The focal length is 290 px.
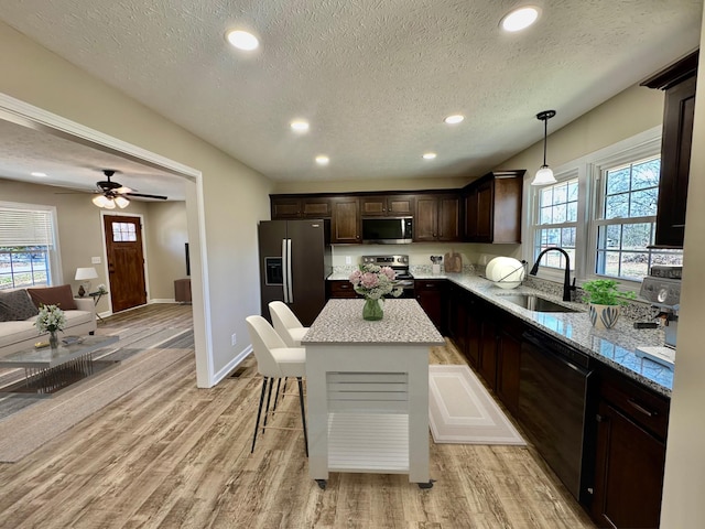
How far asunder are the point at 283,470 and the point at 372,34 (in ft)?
8.32

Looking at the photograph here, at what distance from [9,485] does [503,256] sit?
490 cm

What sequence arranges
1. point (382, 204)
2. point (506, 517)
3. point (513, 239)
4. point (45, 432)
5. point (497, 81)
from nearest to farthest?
point (506, 517)
point (497, 81)
point (45, 432)
point (513, 239)
point (382, 204)

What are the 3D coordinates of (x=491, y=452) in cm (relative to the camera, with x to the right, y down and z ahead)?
(96, 129, 198)

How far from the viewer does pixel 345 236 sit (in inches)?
186

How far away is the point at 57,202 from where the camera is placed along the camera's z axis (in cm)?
489

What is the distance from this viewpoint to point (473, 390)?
274 centimetres

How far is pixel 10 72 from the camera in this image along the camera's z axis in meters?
1.33

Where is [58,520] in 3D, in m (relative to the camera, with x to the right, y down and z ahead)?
(-1.54, 1.35, 1.52)

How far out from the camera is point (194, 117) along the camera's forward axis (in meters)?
2.34

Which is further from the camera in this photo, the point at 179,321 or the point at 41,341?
the point at 179,321

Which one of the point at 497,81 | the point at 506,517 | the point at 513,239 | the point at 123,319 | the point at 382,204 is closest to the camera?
the point at 506,517

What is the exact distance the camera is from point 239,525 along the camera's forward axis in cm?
148

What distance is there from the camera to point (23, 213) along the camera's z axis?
14.6ft

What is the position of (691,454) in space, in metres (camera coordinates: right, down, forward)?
(0.88, 0.49, 0.75)

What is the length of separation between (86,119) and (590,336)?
122 inches

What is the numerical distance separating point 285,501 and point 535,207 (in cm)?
352

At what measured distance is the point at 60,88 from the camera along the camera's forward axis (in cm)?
155

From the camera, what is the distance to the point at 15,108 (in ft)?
4.40

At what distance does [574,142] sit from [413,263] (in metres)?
2.77

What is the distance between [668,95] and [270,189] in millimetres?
4488

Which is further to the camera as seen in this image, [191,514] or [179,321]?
[179,321]

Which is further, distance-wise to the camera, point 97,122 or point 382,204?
point 382,204
